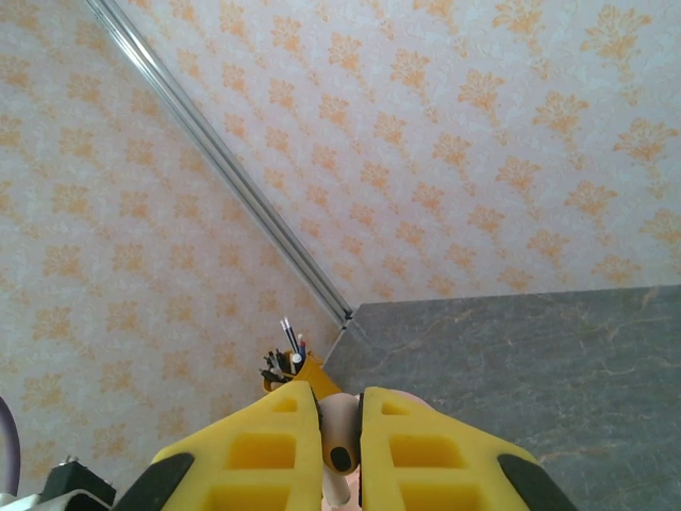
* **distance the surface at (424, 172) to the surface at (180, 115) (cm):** 46.9
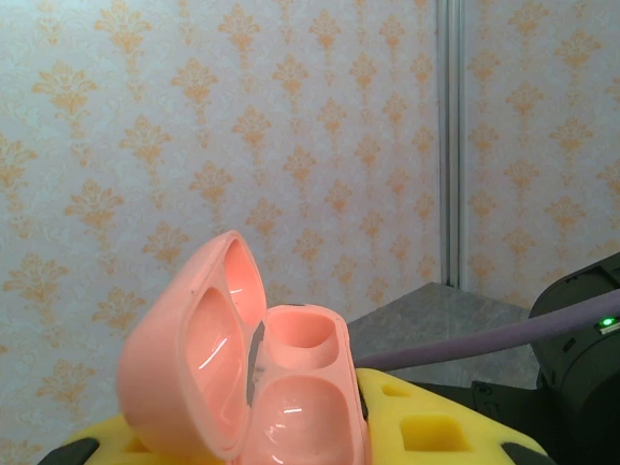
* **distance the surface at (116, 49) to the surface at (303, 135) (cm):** 26.8
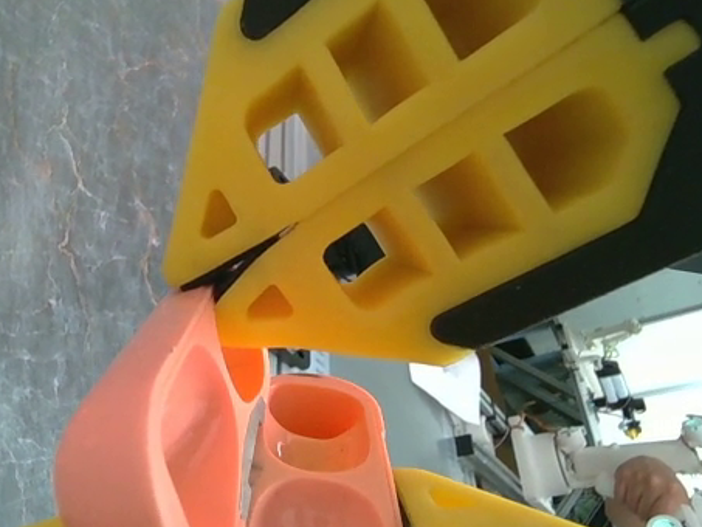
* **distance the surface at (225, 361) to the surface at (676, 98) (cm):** 6.0
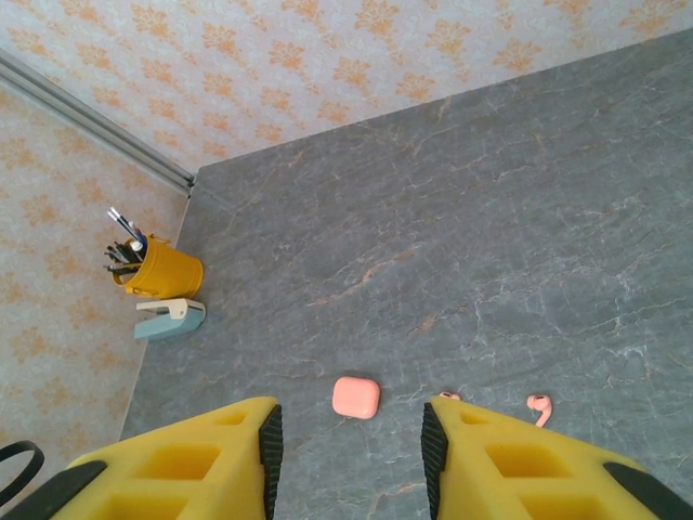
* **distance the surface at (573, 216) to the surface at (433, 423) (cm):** 45.5
